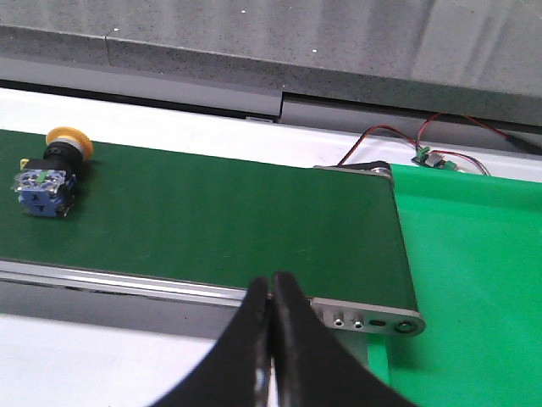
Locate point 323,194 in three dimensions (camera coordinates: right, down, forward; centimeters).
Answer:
(5.0, 0.1, 37.7)

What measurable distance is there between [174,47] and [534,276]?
0.469 meters

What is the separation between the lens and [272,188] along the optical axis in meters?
0.378

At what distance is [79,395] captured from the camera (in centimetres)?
29.7

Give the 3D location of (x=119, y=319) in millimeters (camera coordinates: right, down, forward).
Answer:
(-117, 99, 332)

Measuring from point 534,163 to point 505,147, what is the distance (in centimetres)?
4.1

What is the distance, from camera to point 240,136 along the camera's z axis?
21.76 inches

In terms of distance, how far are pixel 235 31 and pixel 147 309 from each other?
15.97 inches

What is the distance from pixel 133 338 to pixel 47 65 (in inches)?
15.60

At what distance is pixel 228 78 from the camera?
1.754ft

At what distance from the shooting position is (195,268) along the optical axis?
0.998 feet

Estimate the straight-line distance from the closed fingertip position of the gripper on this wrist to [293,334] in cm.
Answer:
3.5

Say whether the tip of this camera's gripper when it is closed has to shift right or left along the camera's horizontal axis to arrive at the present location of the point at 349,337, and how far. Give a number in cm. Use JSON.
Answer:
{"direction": "right", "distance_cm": 6.0}

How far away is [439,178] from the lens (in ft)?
1.551

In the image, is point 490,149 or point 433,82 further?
point 490,149

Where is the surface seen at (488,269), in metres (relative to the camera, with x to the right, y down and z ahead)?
(0.216, 0.074, 0.414)

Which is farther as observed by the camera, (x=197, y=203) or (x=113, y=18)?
(x=113, y=18)

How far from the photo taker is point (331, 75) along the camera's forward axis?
0.519 metres

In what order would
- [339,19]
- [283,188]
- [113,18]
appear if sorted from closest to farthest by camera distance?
[283,188], [113,18], [339,19]

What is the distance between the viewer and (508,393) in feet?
1.051

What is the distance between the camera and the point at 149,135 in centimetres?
53.5

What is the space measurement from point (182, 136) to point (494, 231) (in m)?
0.382

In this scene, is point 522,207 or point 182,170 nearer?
point 182,170

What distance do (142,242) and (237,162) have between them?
12.5 cm

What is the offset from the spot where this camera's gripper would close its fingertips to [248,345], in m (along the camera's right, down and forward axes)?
(-0.007, -0.004, -0.039)

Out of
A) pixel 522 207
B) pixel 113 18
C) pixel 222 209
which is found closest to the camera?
pixel 222 209

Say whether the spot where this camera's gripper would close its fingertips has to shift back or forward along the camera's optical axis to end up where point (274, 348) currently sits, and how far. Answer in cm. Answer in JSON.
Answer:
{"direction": "back", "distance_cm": 2.4}
